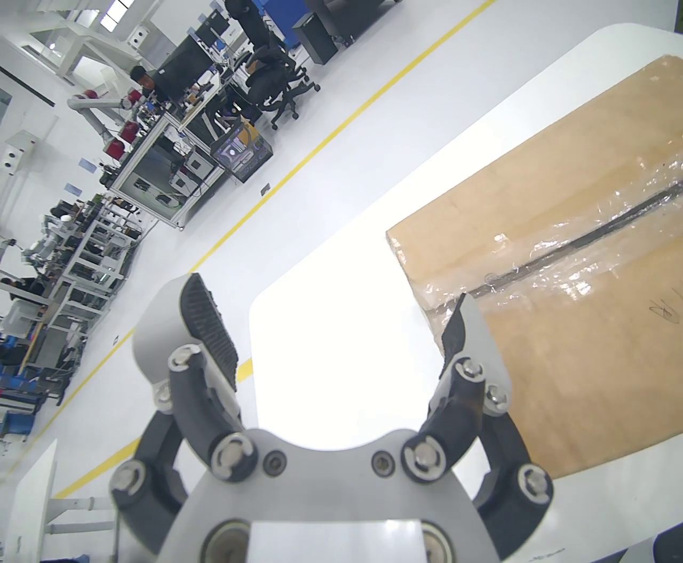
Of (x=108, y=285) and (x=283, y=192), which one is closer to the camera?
(x=283, y=192)

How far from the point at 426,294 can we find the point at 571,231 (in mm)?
113

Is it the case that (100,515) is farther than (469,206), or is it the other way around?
(100,515)

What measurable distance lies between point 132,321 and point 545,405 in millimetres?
3787

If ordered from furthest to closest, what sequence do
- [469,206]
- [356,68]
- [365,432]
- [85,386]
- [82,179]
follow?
1. [82,179]
2. [85,386]
3. [356,68]
4. [365,432]
5. [469,206]

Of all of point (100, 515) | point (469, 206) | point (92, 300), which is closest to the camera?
point (469, 206)

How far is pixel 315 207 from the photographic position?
1789 millimetres

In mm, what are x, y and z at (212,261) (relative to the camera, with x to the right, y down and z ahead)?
(-1131, -223, 2383)

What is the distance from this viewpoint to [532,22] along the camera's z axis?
4.420 feet

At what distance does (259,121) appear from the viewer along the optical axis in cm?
336.8

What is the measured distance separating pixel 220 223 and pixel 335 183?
4.909 ft

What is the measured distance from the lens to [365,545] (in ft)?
0.161

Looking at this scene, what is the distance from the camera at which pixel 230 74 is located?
2.887 metres

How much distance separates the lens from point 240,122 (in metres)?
2.468

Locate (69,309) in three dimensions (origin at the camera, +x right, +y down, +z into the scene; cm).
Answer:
(-418.1, 38.5, 378.5)

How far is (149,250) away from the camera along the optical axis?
153.12 inches

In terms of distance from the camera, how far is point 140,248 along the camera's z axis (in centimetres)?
434.7

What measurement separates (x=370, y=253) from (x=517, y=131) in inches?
13.12

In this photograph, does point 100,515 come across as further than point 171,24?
No

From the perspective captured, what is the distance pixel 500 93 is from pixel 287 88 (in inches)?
94.81

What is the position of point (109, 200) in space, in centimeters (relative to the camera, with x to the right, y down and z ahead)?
(-436.4, -165.9, 473.8)

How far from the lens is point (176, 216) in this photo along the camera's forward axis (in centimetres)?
321.6

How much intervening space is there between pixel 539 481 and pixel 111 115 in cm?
456.8
